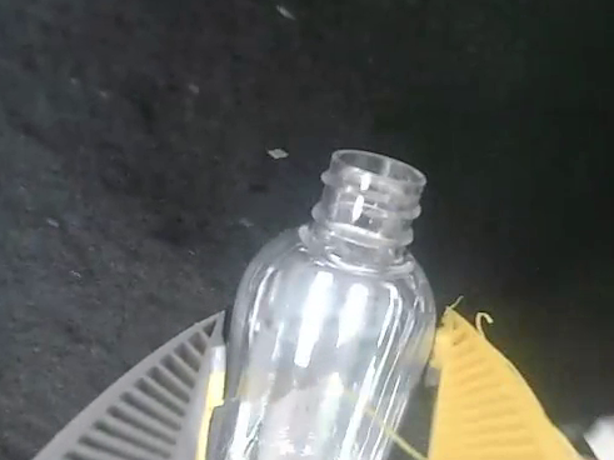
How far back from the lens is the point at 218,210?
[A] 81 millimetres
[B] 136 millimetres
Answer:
B
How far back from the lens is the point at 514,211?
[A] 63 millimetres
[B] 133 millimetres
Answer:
B
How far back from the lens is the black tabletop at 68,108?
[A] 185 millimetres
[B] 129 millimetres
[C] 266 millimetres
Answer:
B
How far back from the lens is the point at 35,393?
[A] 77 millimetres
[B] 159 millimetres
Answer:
B
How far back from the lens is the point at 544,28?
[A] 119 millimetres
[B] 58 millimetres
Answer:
A
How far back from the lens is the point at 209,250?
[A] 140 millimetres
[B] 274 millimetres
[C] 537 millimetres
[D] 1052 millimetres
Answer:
A
